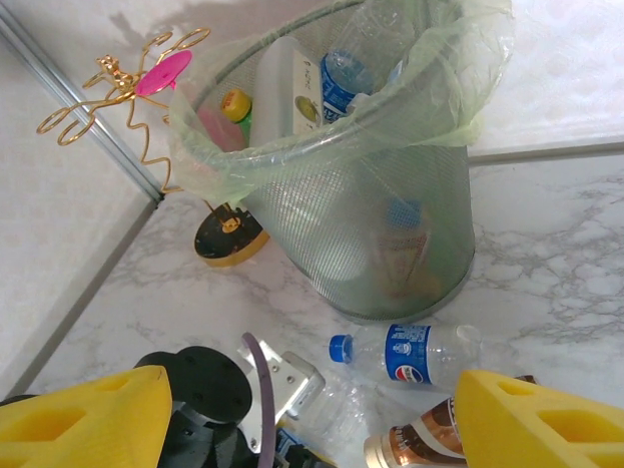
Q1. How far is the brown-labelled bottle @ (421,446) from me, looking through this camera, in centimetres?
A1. Around 33.5 centimetres.

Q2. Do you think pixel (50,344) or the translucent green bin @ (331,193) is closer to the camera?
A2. I'd say the translucent green bin @ (331,193).

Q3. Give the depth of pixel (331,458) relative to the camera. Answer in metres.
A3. It's 0.395 metres away.

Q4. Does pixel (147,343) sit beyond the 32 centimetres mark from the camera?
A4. Yes

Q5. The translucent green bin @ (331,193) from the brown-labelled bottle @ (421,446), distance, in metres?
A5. Roughly 0.230 metres in a straight line.

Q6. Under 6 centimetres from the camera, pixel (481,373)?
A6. No

